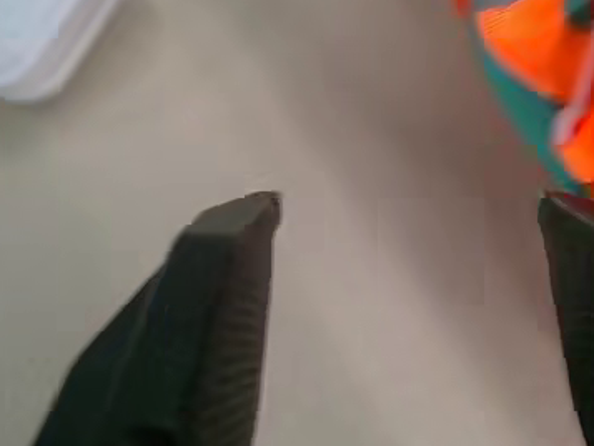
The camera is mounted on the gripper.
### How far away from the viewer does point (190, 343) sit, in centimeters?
6.4 cm.

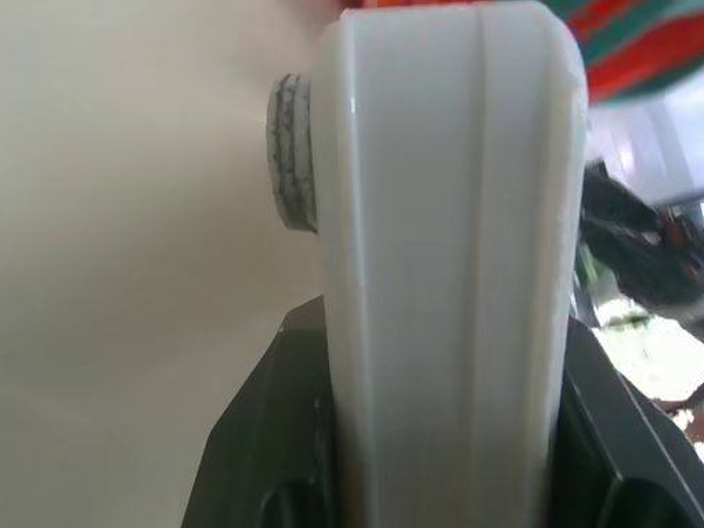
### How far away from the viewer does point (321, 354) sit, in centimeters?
6.8 cm.

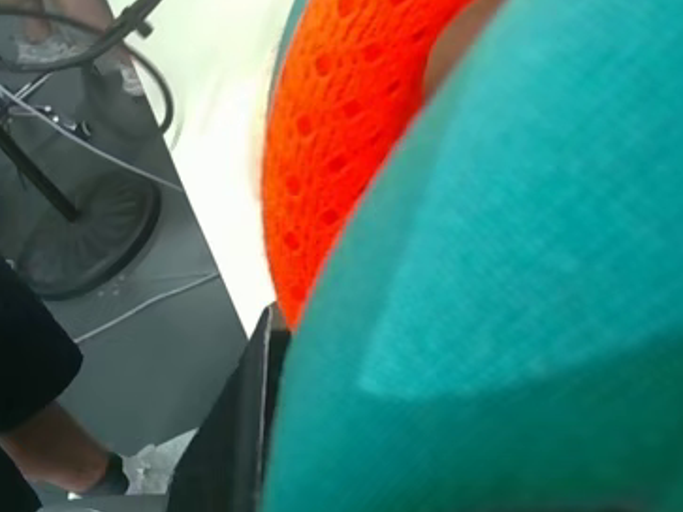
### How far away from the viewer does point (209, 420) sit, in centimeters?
7.3 cm.

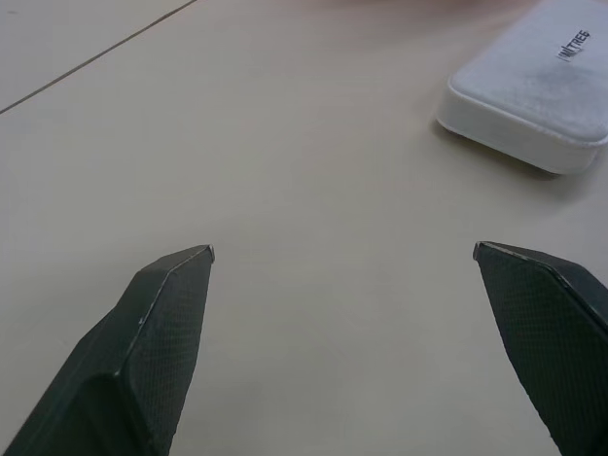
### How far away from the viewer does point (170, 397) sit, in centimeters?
6.9 cm.

